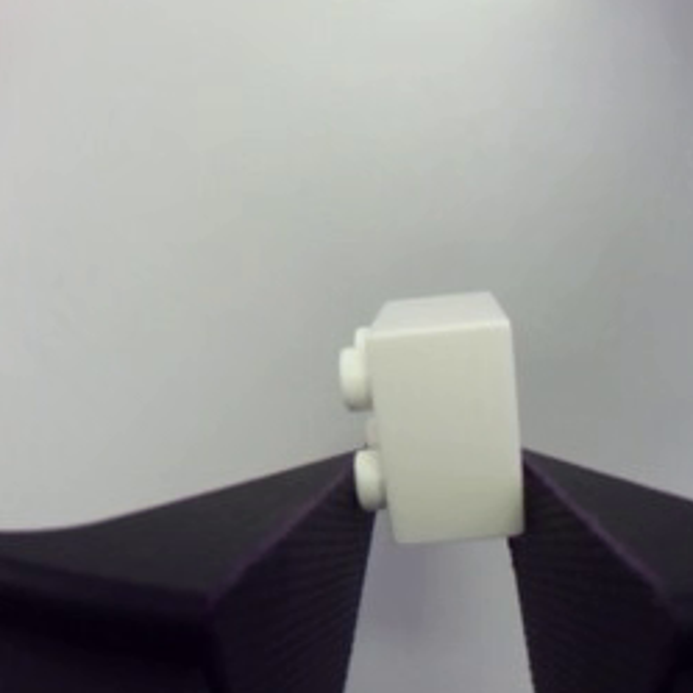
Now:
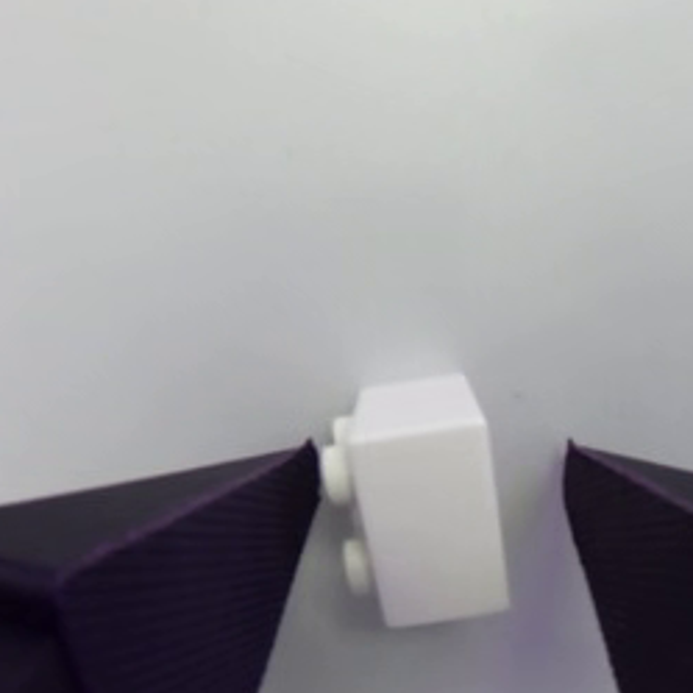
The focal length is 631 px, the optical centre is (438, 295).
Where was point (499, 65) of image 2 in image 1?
[444, 128]
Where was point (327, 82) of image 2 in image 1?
[329, 147]
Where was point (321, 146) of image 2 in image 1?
[327, 190]
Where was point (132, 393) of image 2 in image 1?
[203, 363]
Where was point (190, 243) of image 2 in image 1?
[243, 258]
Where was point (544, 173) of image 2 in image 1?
[477, 200]
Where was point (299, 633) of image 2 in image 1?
hidden
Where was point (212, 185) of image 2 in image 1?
[256, 219]
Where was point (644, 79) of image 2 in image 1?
[547, 128]
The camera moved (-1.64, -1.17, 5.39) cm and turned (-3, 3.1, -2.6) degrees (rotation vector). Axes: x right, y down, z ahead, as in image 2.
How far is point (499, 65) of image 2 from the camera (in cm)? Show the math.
In image 1: (444, 128)
Lens distortion: too large to triangulate
Depth: about 11.0 cm
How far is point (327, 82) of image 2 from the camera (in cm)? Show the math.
In image 1: (329, 147)
Lens distortion: too large to triangulate
Depth: about 10.8 cm
